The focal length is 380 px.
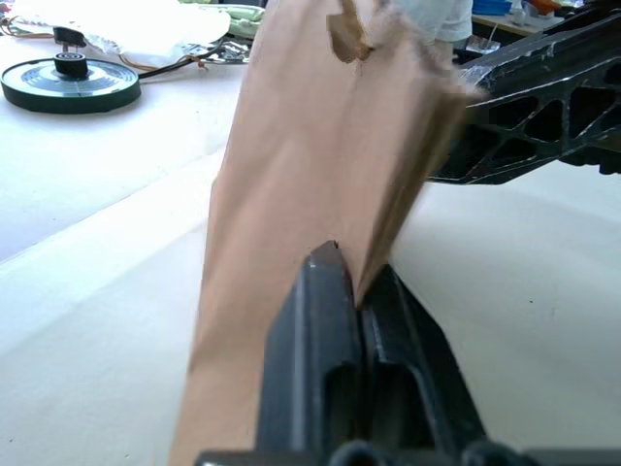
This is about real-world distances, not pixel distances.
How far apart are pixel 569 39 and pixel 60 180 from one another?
28.2cm

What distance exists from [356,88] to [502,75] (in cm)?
3.8

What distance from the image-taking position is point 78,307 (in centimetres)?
18.1

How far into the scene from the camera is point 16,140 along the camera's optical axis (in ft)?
0.942

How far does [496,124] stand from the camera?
0.095 metres

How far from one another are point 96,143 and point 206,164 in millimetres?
92

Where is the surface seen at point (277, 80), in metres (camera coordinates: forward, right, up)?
(0.152, -0.014, 0.064)

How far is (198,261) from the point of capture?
0.698ft

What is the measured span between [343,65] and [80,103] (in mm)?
309

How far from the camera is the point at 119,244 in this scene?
0.218 metres

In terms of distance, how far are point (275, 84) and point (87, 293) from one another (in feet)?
0.443

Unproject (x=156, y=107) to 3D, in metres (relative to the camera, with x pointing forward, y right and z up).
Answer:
(0.366, -0.151, 0.128)

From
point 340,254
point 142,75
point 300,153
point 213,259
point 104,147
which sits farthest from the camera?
point 142,75

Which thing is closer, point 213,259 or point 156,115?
point 213,259

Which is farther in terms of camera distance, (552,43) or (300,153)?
(300,153)

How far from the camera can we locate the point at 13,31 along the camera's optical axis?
0.436 meters

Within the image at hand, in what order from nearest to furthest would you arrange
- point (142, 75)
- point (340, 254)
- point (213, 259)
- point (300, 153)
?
point (340, 254) → point (300, 153) → point (213, 259) → point (142, 75)

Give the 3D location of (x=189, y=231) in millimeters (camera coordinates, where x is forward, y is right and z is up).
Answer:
(232, -75, 5)

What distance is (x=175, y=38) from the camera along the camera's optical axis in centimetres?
43.9

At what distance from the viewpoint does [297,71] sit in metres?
0.136

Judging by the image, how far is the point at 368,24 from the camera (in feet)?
0.285

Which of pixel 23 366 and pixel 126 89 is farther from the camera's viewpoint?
pixel 126 89

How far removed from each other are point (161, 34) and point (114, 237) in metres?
0.324
